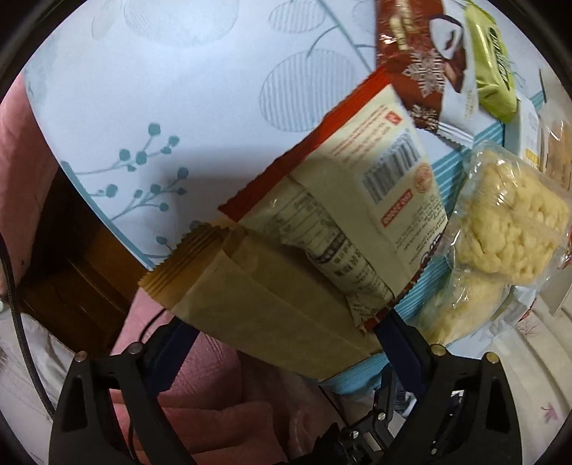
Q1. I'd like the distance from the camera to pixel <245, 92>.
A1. The z-distance from the camera to pixel <245, 92> is 0.056 m.

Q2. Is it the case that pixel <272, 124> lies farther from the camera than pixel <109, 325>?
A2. no

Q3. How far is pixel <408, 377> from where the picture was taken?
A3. Pixel <408, 377> sits 0.064 m from the camera.

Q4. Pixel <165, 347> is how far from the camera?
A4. Measured from the camera, pixel <165, 347> is 0.066 m away.

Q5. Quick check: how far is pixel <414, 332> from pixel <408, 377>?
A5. The vector from pixel <414, 332> to pixel <408, 377> has a length of 0.020 m.

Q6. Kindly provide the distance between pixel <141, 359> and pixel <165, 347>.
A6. Measured in 3D, the distance from pixel <141, 359> to pixel <165, 347> is 0.011 m.

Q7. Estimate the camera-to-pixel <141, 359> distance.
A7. Measured from the camera, pixel <141, 359> is 0.057 m away.

